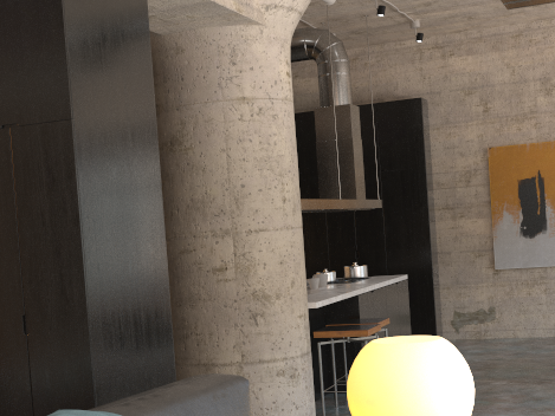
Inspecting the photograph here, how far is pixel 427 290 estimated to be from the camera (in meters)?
13.1

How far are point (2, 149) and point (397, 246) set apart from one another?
8492 millimetres

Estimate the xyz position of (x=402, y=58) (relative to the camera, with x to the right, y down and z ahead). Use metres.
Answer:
(1.56, -1.87, 13.62)

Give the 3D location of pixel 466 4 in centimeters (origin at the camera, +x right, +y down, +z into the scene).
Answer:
(199, -216, 1167)

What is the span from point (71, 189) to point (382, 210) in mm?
8463

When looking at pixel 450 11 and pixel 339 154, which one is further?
pixel 450 11

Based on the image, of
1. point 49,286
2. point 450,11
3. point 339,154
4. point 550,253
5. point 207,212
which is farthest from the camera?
point 550,253

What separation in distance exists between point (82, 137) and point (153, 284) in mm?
1048

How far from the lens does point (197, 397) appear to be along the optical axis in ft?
9.11

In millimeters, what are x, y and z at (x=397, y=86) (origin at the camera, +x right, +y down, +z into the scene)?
(1489, -1518, 13647)

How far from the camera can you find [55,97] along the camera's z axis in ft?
17.0

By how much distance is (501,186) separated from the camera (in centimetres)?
1321

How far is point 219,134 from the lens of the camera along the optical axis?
7587 mm

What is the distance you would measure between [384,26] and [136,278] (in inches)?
297

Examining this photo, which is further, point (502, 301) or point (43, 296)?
point (502, 301)

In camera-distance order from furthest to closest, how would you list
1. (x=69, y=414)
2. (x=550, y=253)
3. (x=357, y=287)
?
(x=550, y=253)
(x=357, y=287)
(x=69, y=414)

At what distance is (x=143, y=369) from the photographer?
18.6ft

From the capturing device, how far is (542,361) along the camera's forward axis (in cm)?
1100

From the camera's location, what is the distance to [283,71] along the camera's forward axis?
788 cm

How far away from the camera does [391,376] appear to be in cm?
373

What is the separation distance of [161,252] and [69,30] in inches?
56.8

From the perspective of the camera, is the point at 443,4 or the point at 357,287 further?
the point at 443,4

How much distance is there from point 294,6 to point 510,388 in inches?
155
